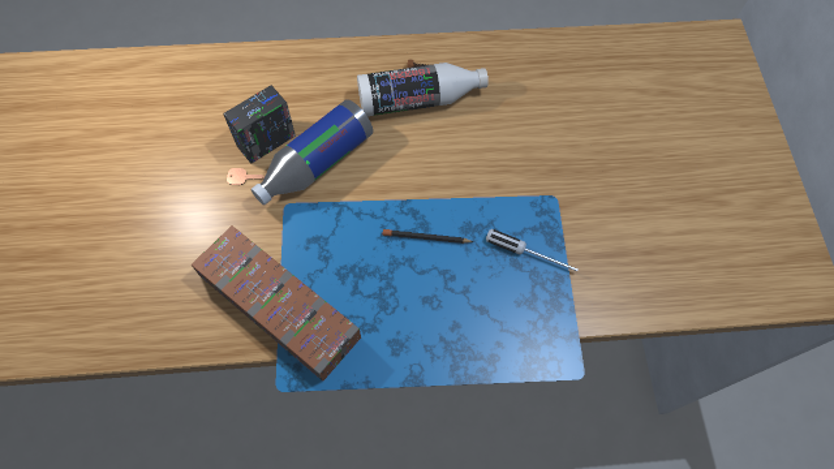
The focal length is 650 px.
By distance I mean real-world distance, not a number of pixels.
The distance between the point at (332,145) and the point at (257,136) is 111 millimeters.
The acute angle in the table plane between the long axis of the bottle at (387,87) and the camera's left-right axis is 11°.
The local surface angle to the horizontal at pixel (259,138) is 90°.
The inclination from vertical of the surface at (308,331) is 90°.
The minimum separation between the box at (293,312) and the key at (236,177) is 88 millimeters.
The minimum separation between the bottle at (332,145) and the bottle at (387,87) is 12 millimeters.
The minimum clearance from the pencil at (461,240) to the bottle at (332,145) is 122 millimeters.
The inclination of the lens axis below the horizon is 65°.
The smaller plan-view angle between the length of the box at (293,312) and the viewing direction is 54°.
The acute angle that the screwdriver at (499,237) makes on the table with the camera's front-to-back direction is 70°.
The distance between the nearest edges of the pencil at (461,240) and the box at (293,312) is 134 millimeters.
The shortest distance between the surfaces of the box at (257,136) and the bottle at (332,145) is 27 millimeters.
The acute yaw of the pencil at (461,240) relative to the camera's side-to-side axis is 6°.
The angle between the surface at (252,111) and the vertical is 90°.
